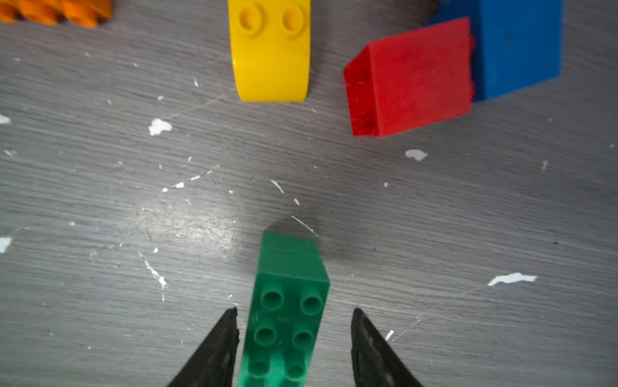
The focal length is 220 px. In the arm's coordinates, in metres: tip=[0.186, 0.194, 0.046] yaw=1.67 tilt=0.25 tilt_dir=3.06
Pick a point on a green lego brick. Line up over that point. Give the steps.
Green lego brick: pixel (293, 282)
Going straight down, the gripper lands at: (299, 319)
Gap right in the image: about -0.003 m
Gap up in the image: about 0.017 m
Image right, in the arm's axes = (cos(yaw), sin(yaw)) = (cos(1.67), sin(1.67)) = (-0.099, 0.995)
Image up, in the arm's axes = (-sin(yaw), cos(yaw)) = (-0.995, -0.099)
Move = gap right * image right + gap up * image up = -0.003 * (-0.099, 0.995) + 0.017 * (-0.995, -0.099) = (-0.017, -0.005) m
Target = tip + move = (0.186, 0.194) + (-0.017, -0.005) = (0.169, 0.189) m
Distance to move = sqrt((-0.017)^2 + (-0.005)^2) = 0.018 m
Lined up already (within 0.02 m)? 0.018 < 0.02, so yes
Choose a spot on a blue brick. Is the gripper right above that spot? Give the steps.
Blue brick: pixel (516, 27)
Going straight down, the gripper lands at: (299, 319)
Gap right in the image: about 0.078 m
Gap up in the image: about 0.109 m
Image right, in the arm's axes = (cos(yaw), sin(yaw)) = (cos(1.67), sin(1.67)) = (-0.099, 0.995)
Image up, in the arm's axes = (-sin(yaw), cos(yaw)) = (-0.995, -0.099)
Move = gap right * image right + gap up * image up = 0.078 * (-0.099, 0.995) + 0.109 * (-0.995, -0.099) = (-0.116, 0.067) m
Target = tip + move = (0.186, 0.194) + (-0.116, 0.067) = (0.070, 0.261) m
Distance to move = sqrt((-0.116)^2 + 0.067^2) = 0.134 m
Lined up (within 0.02 m)? 0.134 >= 0.02, so no
